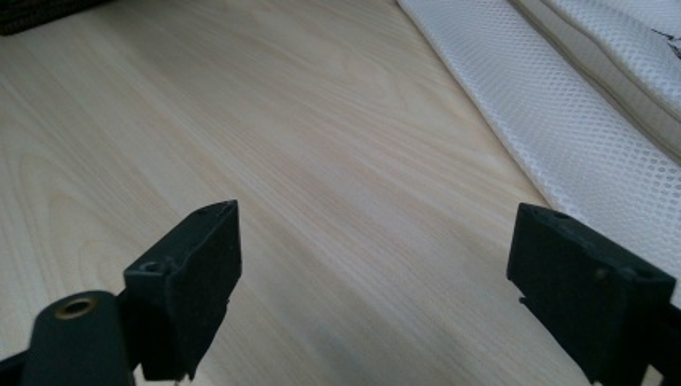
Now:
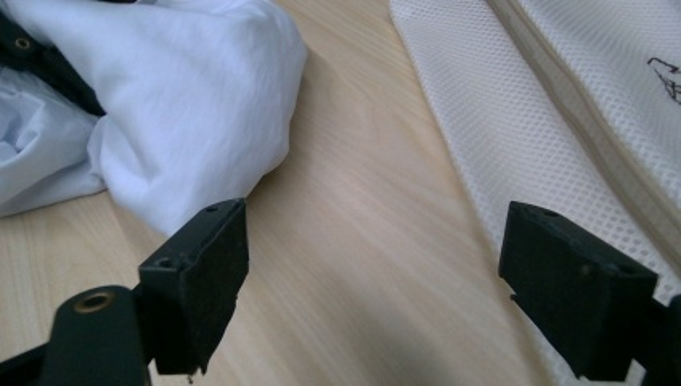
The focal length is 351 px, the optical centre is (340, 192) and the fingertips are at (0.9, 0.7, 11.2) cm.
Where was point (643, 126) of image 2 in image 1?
[670, 72]
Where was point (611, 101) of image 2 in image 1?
[635, 54]
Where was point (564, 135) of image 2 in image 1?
[589, 92]
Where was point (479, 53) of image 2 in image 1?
[492, 27]
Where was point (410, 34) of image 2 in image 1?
[421, 14]
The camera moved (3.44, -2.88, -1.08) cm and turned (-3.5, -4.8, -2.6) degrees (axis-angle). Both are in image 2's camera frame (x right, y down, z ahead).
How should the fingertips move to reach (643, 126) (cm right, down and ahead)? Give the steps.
Match in image 1: (670, 72)
Lens distortion: small
With the camera's turn undone = (670, 72) rotated by (3.5, 4.8, 2.6) degrees = (746, 53)
Parallax in x = 746 - 643 = 103 px
Pixels from centre = 746 - 340 = 406 px
Depth = (focal length * move right - pixels from centre * move ahead) / parallax = (351 * 3.44 - 406 * (-1.08)) / 103 = (1207.44 - (-438.48)) / 103 = 1645.92 / 103 = 16.0 cm
Right of the camera ~ 14.0 cm
Down from the camera ~ -3.1 cm
Offset = (right, down, depth) - fingertips = (14.0, -3.1, 16.0) - (0.9, 0.7, 11.2) = (13.1, -3.8, 4.8) cm
Between the fingers? no
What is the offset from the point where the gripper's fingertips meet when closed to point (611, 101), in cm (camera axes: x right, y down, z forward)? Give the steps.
Match in image 1: (635, 54)
Lens distortion: small
With the camera's turn undone = (635, 54) rotated by (3.5, 4.8, 2.6) degrees = (706, 32)
Parallax in x = 706 - 611 = 95 px
Pixels from centre = 706 - 340 = 366 px
Depth = (focal length * move right - pixels from centre * move ahead) / parallax = (351 * 3.44 - 366 * (-1.08)) / 95 = (1207.44 - (-395.28)) / 95 = 1602.72 / 95 = 16.9 cm
Right of the camera = (x - centre x) * depth / focal length = (611 - 340) * 16.9 / 351 = 13.0 cm
Down from the camera = (y - centre y) * depth / focal length = (101 - 192) * 16.9 / 351 = -4.4 cm
Offset = (right, down, depth) - fingertips = (13.0, -4.4, 16.9) - (0.9, 0.7, 11.2) = (12.1, -5.1, 5.7) cm
Between the fingers? no
